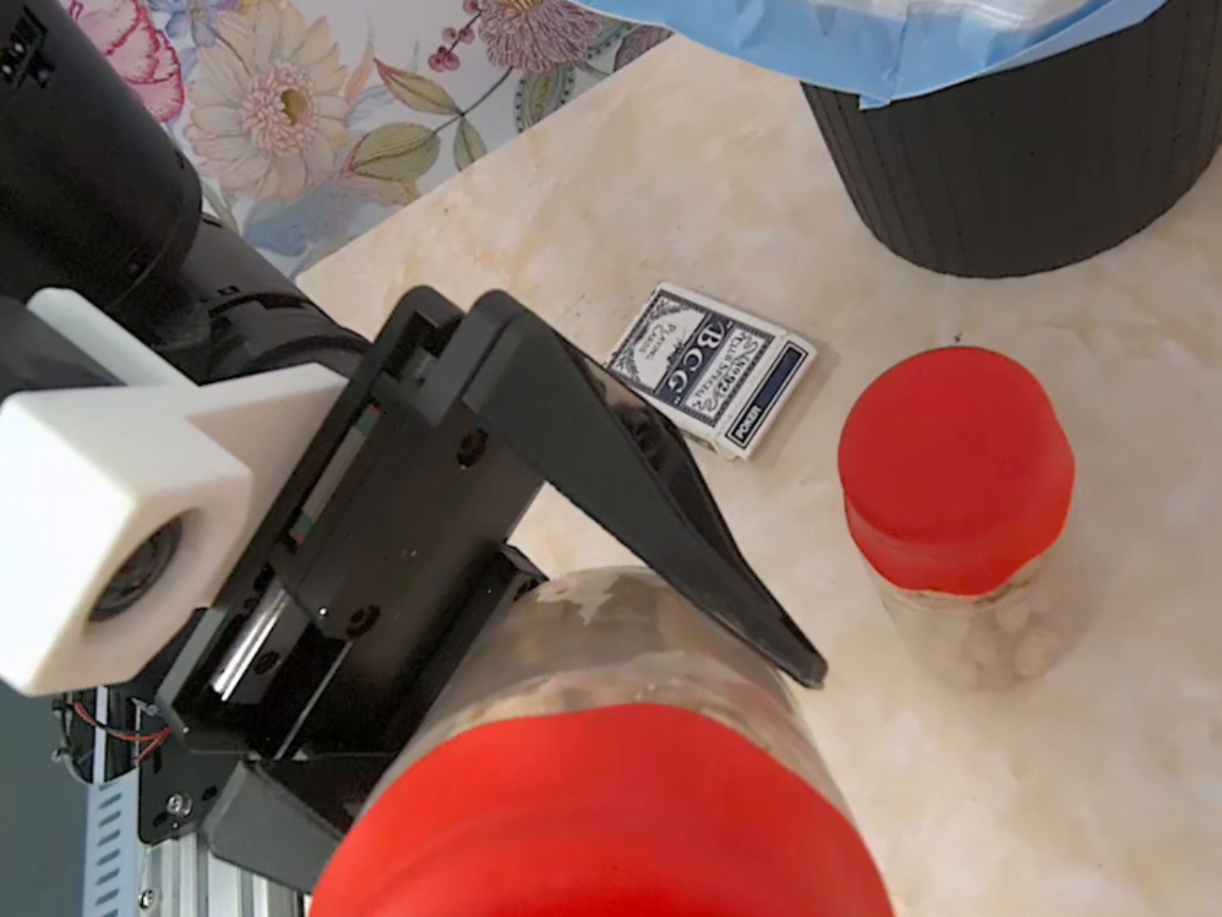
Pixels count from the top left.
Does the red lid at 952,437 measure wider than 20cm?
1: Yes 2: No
2: No
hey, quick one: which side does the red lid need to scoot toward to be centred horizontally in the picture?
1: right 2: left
2: left
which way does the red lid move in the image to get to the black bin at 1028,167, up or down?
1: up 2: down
1: up
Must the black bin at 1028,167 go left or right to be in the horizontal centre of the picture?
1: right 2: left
2: left
